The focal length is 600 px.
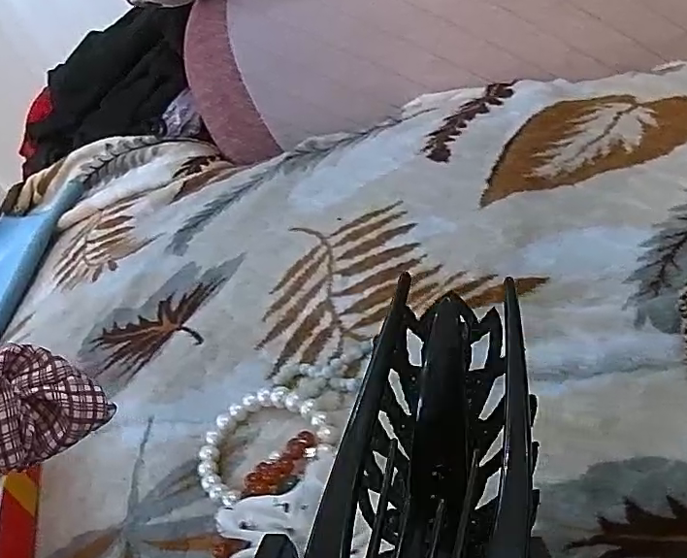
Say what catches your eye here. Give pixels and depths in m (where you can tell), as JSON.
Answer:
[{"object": "pearl bracelet", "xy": [235, 435]}, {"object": "white patterned scrunchie", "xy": [264, 512], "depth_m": 0.205}]

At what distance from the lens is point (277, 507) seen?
0.205 meters

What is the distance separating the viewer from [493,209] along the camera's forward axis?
0.322 m

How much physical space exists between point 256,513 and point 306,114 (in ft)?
1.462

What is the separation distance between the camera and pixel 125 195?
2.096 feet

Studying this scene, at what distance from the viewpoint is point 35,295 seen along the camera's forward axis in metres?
0.576

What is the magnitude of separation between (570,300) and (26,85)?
3.746ft

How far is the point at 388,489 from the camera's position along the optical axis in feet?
0.355

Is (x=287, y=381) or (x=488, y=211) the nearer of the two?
(x=287, y=381)

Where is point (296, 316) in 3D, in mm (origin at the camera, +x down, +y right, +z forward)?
(21, -26, 333)

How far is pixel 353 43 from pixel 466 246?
302mm

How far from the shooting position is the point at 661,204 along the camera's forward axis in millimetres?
271

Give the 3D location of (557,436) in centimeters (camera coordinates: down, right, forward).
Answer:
(5.6, 7.8, 20.2)

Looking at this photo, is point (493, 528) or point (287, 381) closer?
point (493, 528)

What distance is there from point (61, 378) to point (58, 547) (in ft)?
0.527

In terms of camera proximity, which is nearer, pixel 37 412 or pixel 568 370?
pixel 37 412

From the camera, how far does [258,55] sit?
1.851 feet

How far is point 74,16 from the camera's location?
89.7 cm
